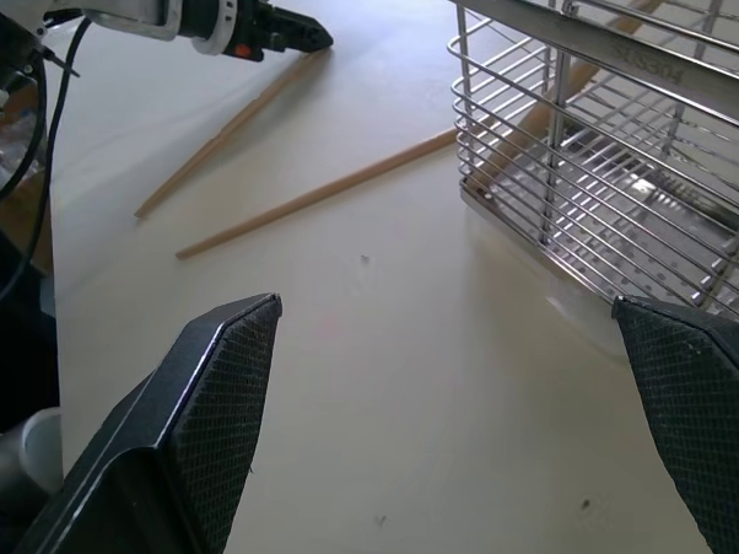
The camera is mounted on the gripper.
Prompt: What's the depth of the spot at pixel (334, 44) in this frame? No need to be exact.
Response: 0.45 m.

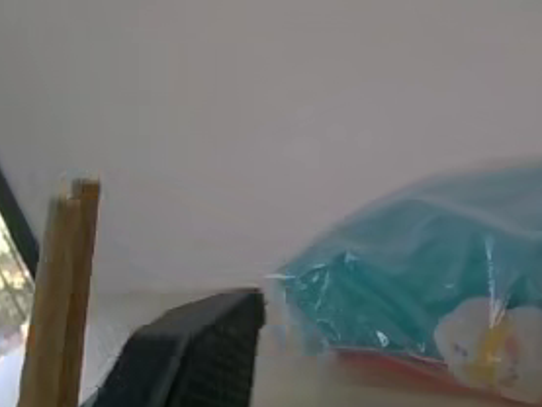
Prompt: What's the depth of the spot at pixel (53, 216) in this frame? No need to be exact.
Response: 0.15 m.

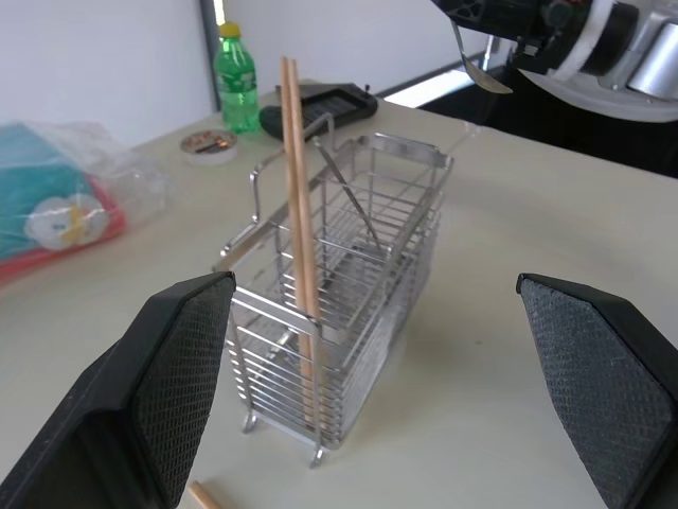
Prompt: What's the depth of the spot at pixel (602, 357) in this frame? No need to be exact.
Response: 0.07 m.

